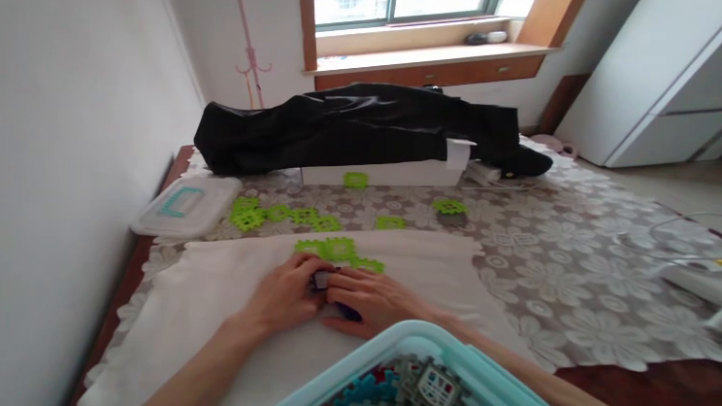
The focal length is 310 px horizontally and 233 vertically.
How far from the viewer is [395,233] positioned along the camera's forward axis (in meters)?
0.601

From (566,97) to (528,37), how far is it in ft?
2.130

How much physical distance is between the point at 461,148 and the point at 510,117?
0.483 feet

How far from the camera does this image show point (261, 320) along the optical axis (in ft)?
1.220

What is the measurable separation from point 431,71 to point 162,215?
2.079 meters

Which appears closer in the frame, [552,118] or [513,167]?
[513,167]

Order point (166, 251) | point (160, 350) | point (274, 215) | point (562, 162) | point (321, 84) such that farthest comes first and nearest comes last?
point (321, 84)
point (562, 162)
point (274, 215)
point (166, 251)
point (160, 350)

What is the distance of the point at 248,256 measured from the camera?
0.506 m

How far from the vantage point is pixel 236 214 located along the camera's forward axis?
60.5cm

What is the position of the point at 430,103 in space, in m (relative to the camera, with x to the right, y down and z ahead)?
(0.145, -0.290, 0.704)

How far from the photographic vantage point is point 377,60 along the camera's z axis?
203.3 cm

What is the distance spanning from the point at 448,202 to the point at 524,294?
0.255 metres

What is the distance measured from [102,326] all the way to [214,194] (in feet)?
1.242

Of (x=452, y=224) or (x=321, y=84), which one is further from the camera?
(x=321, y=84)

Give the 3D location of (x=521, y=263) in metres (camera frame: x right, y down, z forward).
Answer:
(0.247, 0.127, 0.569)

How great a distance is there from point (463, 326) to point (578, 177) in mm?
607

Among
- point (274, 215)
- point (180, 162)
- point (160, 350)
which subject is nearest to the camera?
point (160, 350)

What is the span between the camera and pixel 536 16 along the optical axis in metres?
2.141

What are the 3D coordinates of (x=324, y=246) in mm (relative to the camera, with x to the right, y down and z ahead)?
(-65, 99, 536)

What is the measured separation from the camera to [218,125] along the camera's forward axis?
25.74 inches

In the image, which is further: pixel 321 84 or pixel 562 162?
pixel 321 84

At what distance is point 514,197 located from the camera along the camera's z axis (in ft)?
2.398

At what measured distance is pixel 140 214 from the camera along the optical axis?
0.586 m
